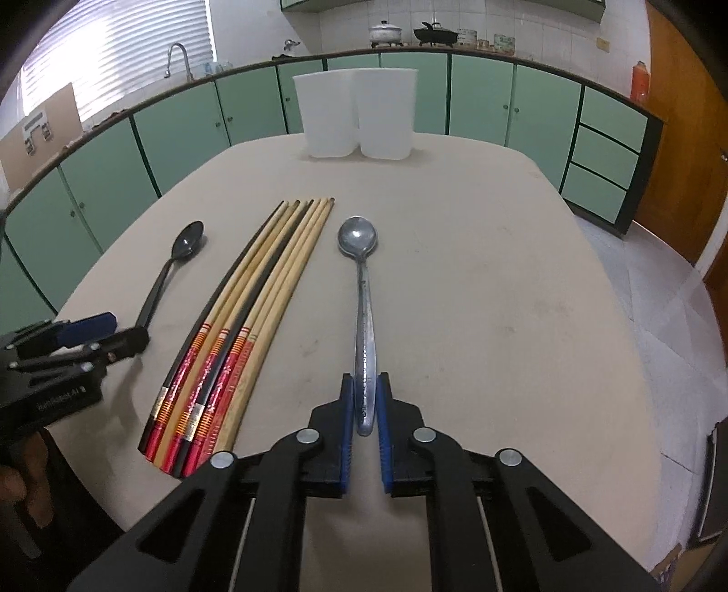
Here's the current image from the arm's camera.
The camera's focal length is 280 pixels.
camera-to-point at (220, 463) distance:
61 mm
farther one between the point at (131, 341) and the point at (328, 448):
the point at (131, 341)
camera depth of the point at (444, 315):
152 mm
shallower of the point at (212, 182) and the point at (441, 267):
the point at (441, 267)
camera range to the point at (341, 501):
94 mm
the point at (328, 448) → the point at (220, 463) length:
32 mm
Distance (the point at (444, 315), the point at (341, 501)):
108 mm
